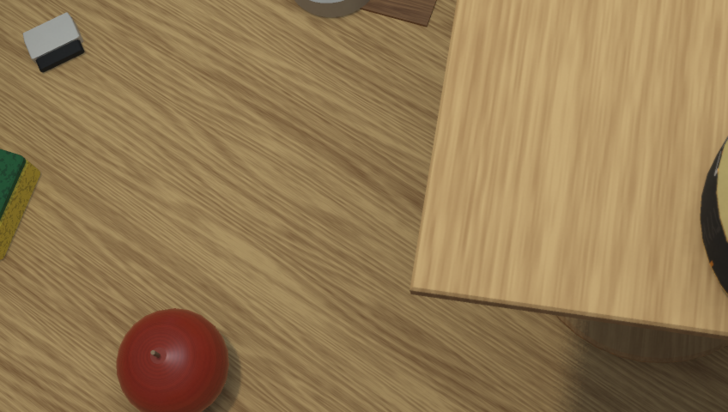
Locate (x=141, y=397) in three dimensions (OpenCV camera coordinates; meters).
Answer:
(-0.122, 0.105, 0.587)

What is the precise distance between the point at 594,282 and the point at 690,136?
0.06 m

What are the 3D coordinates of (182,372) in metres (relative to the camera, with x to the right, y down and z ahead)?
(-0.098, 0.090, 0.583)

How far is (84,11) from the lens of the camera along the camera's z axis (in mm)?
720

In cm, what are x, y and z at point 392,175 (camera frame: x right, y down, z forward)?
(1.8, -1.9, 66.2)

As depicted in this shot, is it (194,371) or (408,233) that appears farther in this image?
(408,233)

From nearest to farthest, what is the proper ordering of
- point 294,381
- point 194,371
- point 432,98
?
1. point 194,371
2. point 294,381
3. point 432,98

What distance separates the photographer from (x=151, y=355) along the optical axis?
1.917 ft

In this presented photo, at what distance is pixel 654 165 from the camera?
34.8 centimetres

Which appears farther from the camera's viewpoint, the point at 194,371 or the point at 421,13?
the point at 421,13

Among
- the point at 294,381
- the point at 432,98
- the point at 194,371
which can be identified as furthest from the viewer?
the point at 432,98

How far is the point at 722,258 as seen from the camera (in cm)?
31.8

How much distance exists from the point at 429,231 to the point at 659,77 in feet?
0.30

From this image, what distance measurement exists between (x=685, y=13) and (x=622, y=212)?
74 mm

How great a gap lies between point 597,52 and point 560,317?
0.928 ft

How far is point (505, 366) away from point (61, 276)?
277 millimetres

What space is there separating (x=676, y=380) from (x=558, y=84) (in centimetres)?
30.4

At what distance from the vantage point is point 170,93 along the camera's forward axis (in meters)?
0.69

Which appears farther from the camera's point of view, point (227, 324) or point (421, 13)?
point (421, 13)

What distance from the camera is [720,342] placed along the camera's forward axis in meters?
0.60

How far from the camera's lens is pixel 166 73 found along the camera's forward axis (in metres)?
0.70

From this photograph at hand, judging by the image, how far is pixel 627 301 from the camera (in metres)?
0.34

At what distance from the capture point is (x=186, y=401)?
588 millimetres
